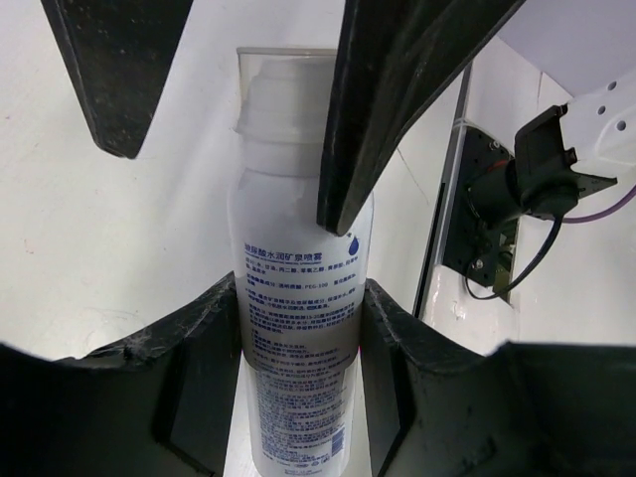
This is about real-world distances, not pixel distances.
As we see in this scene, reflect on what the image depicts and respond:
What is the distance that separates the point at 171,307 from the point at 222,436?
0.676ft

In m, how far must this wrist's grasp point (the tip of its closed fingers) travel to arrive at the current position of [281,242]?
0.051

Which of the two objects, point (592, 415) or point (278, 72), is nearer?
point (592, 415)

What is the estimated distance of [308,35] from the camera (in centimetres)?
42.9

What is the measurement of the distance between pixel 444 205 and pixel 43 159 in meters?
0.388

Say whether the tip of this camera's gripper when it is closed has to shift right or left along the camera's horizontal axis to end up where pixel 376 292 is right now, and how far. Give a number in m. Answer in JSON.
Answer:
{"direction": "right", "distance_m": 0.024}

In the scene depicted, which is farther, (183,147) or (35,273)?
(183,147)

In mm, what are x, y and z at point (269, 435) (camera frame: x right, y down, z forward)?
(-17, 69, 139)

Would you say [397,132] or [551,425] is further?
[397,132]

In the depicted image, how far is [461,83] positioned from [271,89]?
51.7 centimetres

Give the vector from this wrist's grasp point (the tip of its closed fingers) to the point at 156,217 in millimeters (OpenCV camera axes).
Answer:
(-123, -37, 161)

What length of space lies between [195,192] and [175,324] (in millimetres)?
252

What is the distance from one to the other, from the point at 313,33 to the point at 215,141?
188 mm

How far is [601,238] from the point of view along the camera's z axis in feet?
1.911

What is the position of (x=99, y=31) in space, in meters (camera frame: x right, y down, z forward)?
(-0.053, -0.051, 0.094)

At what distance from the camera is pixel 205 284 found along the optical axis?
1.030 feet

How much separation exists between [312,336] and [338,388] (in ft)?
0.088

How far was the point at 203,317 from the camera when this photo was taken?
3.94 inches

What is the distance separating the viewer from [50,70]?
0.990 ft

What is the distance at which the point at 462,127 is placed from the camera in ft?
1.630

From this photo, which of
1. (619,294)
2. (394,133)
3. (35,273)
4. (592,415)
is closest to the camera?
(592,415)

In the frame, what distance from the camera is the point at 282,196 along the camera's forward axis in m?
0.098

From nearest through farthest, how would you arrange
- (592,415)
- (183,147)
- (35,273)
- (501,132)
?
(592,415) → (35,273) → (183,147) → (501,132)

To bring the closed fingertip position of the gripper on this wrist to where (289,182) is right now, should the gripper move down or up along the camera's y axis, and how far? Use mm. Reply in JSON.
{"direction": "up", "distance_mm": 31}

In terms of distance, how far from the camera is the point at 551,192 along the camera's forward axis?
13.86 inches

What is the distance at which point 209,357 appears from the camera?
0.097 metres

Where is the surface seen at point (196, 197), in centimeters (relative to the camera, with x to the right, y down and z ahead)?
(-10.3, -3.8, 32.8)
